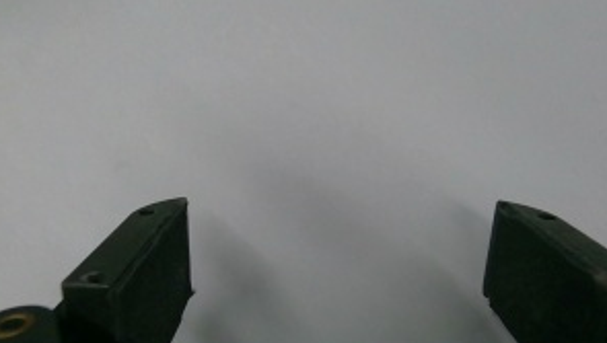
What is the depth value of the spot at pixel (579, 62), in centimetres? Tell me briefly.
14.8cm or so.
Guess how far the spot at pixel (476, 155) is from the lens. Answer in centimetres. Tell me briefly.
13.1cm from the camera.
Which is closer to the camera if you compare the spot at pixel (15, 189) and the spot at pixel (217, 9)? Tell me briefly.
The spot at pixel (15, 189), I think.
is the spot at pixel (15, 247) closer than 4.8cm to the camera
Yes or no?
no
